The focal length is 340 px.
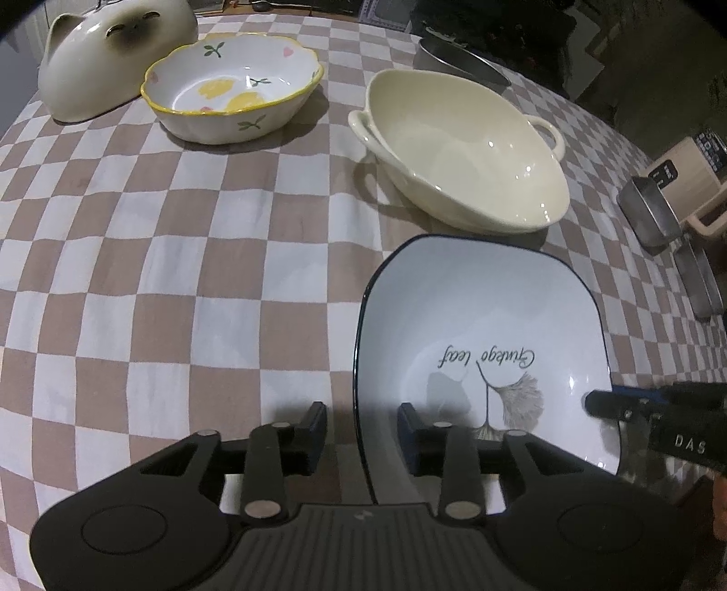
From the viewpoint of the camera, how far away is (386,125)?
241 mm

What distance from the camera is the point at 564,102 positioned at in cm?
42.4

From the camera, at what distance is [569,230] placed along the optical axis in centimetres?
28.9

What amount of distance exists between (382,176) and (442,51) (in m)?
0.235

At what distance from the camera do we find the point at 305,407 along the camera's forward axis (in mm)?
177

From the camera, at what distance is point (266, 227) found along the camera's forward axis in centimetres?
20.4

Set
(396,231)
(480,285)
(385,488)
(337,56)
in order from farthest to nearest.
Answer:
1. (337,56)
2. (396,231)
3. (480,285)
4. (385,488)

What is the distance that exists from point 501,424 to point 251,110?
262 millimetres

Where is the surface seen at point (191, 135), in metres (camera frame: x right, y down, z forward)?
(-0.124, -0.143, 0.194)

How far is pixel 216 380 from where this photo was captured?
16.8 cm

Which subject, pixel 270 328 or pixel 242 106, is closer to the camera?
pixel 270 328

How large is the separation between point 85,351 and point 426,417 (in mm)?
206

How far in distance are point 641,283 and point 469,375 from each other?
31.0 centimetres

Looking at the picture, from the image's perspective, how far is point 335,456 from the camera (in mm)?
173

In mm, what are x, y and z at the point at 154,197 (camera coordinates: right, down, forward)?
(-143, -93, 189)

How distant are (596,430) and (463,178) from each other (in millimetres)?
229

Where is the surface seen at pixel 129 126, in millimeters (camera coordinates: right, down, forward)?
(-200, -177, 200)

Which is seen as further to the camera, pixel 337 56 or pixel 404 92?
pixel 337 56

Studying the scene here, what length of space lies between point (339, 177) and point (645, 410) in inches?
10.26

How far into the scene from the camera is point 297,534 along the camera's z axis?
0.053m

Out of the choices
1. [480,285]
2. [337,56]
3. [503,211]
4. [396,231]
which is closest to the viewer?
[480,285]

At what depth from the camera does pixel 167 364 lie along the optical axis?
0.534 feet

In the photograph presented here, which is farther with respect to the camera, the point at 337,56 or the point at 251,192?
the point at 337,56
